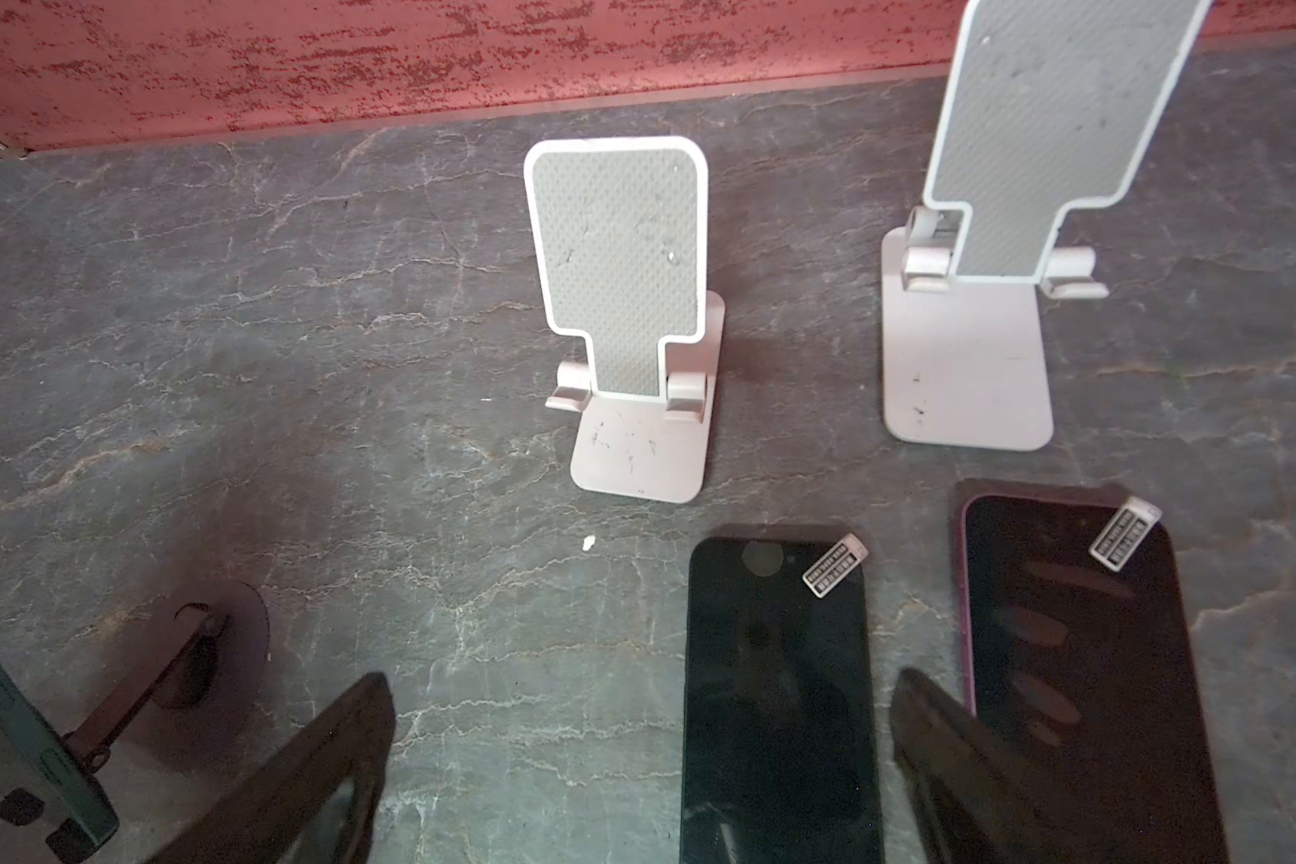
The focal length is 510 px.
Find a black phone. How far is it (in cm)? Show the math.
Pixel: (780, 703)
Edges: (683, 702), (872, 702)
Apparent size = 872 - 683 = 189 px
Actual size ≈ 7.2 cm
Depth = focal length · actual size / apparent size = 510 · 7.2 / 189 = 19.4 cm
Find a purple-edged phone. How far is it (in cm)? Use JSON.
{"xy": [1078, 680], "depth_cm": 18.3}
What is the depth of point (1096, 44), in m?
0.161
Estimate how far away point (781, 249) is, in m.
0.285
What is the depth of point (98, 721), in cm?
22.4
